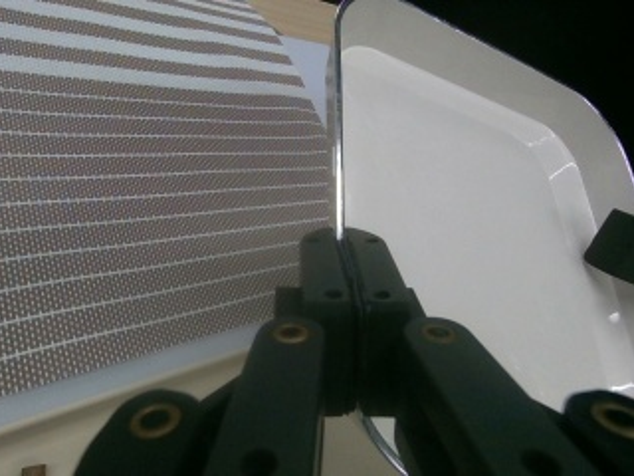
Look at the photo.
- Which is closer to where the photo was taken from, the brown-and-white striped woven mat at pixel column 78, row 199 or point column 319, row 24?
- the brown-and-white striped woven mat at pixel column 78, row 199
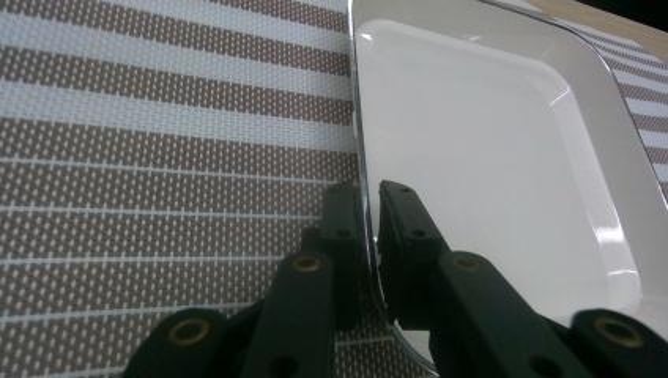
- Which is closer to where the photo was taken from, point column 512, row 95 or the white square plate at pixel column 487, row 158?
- the white square plate at pixel column 487, row 158
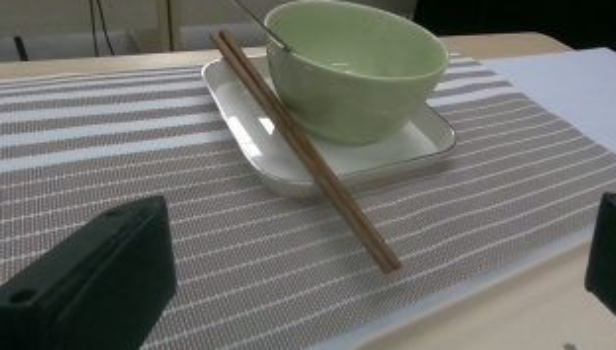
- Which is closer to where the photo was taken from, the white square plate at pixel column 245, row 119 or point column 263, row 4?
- the white square plate at pixel column 245, row 119
